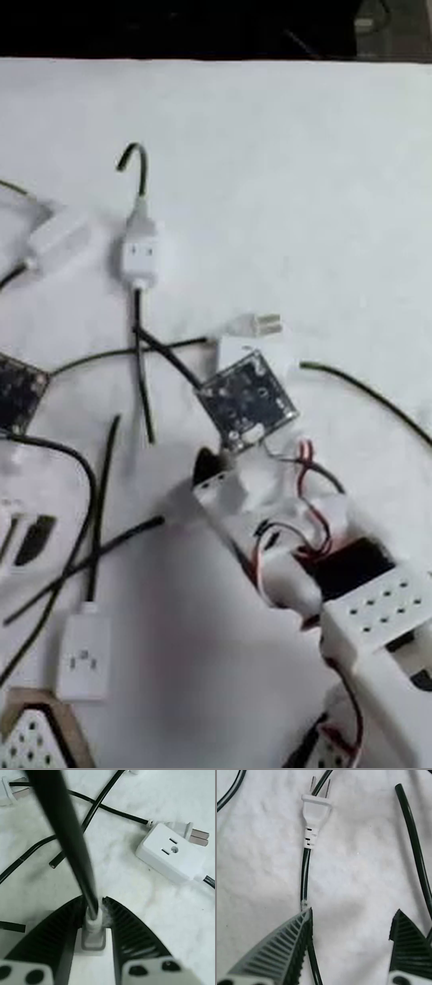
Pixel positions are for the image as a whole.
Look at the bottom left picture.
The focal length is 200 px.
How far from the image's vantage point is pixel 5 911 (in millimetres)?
143

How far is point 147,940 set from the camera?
0.317ft

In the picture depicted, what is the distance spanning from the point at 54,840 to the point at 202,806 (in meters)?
0.126

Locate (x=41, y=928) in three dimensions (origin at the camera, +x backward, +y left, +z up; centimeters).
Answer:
(-10.3, 3.3, -2.6)

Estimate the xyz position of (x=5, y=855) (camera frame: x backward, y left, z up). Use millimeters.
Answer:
(-152, 77, 16)

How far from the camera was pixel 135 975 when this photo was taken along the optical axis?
75 mm

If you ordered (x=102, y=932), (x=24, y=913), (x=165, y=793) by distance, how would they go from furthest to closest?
(x=165, y=793) → (x=24, y=913) → (x=102, y=932)

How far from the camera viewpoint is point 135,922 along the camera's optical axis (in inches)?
4.39

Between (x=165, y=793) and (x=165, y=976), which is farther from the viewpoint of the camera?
(x=165, y=793)

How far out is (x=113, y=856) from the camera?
0.157 metres

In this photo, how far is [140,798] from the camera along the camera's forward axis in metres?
0.170

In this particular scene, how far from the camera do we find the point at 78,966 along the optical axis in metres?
0.137

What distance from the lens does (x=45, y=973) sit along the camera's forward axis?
73 millimetres

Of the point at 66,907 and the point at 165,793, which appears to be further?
the point at 165,793

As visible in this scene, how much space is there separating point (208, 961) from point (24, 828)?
0.170 meters

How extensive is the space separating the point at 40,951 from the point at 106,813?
118 mm

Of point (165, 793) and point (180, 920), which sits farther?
point (165, 793)

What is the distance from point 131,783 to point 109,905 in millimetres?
109

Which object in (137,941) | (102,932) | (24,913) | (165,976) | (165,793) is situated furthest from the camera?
(165,793)

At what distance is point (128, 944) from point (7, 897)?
9.8 centimetres

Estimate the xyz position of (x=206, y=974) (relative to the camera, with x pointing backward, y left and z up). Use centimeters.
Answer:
(-14.4, -7.0, -6.9)

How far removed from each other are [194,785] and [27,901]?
167 mm

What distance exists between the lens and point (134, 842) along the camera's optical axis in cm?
16.1
